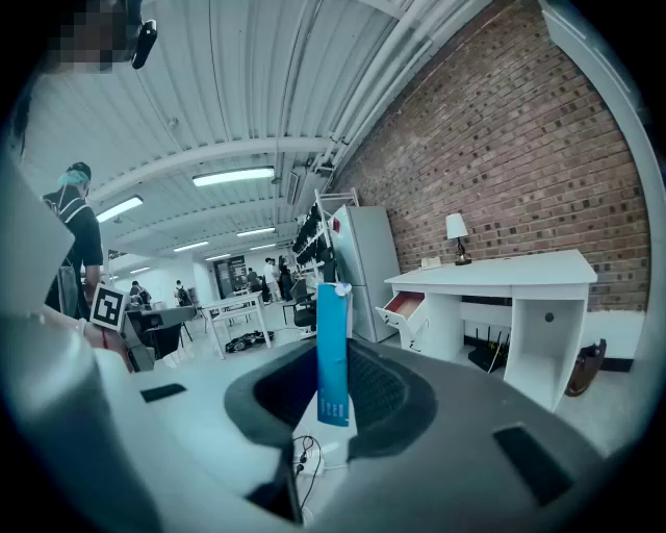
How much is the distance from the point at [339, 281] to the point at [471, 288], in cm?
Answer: 152.8
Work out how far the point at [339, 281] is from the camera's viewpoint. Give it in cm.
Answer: 201.7
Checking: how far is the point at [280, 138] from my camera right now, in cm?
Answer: 178.6
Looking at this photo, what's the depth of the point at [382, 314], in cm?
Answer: 107.6
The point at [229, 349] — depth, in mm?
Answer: 1893
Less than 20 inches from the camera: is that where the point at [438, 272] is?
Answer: no
